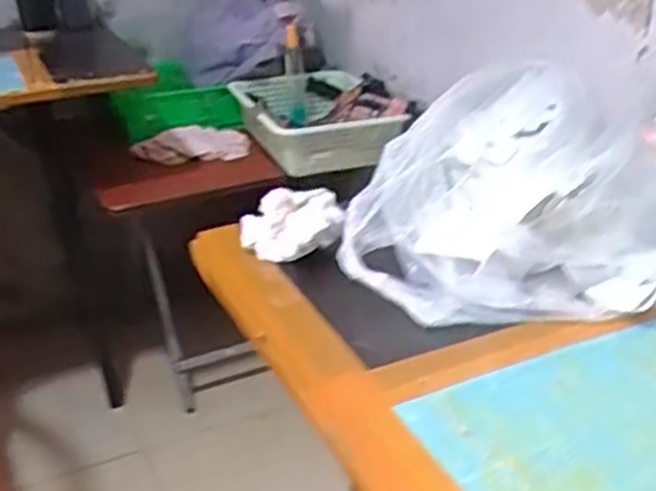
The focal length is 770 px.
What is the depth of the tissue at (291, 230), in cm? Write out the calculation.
Opposite edges: (239, 224), (343, 224)
True size ≈ 9.5 cm
Size in the image = 343 - 239 = 104 px
Distance = focal length * true size / size in the image = 770 * 9.5 / 104 = 70.3 cm
